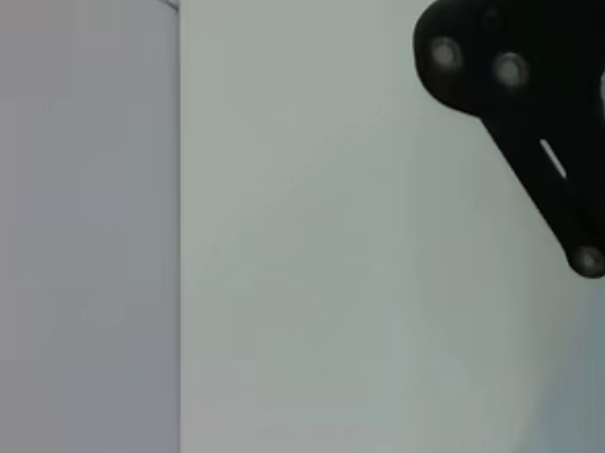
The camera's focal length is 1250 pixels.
Of the surface at 462,435 and the surface at 48,384, is the latter farther from the camera?

Yes

Which of the surface at 331,433 and the surface at 37,230 is at the greater distance from the camera?

Depth comparison of the surface at 331,433 and the surface at 37,230: the farther is the surface at 37,230.

Distance of the surface at 292,296 from the lens (inches)?

The surface at 292,296 is at a depth of 17.9 inches.

Give the depth of the surface at 48,119 relative to the camera. (Unit: inches)

The distance from the camera to the surface at 48,119 is 19.8 inches.

